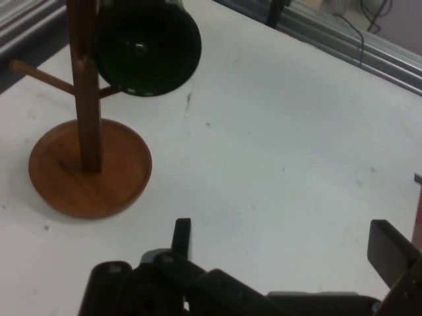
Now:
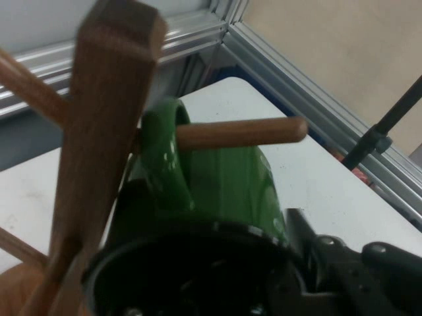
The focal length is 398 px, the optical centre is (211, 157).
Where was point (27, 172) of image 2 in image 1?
[29, 83]
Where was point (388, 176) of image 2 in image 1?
[307, 30]
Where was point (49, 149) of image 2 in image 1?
hidden
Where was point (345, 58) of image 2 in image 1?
out of view
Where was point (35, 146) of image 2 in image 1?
hidden
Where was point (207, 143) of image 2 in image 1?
out of view
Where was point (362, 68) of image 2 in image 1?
out of view
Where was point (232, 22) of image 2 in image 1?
out of view
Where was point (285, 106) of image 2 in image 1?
out of view
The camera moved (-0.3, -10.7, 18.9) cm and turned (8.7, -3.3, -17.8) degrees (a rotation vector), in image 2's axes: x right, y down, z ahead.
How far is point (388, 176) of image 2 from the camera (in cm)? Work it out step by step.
In image 1: (307, 30)
Lens distortion: small
Corrected for the turn = (307, 30) rotated by (-8.7, 3.3, 17.8) degrees = (353, 129)
Parallax in y = 129 - 176 = -47 px
Pixels from centre = 129 - 157 = -28 px
Depth = (focal length × move down - pixels from centre × move ahead) / parallax = (398 × (-10.7) - (-28) × 18.9) / (-47) = (-4258.6 - (-529.2)) / (-47) = -3729.4 / (-47) = 79.3 cm
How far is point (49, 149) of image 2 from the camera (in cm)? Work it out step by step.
In image 1: hidden, so can't triangulate
Depth ≈ 85.6 cm
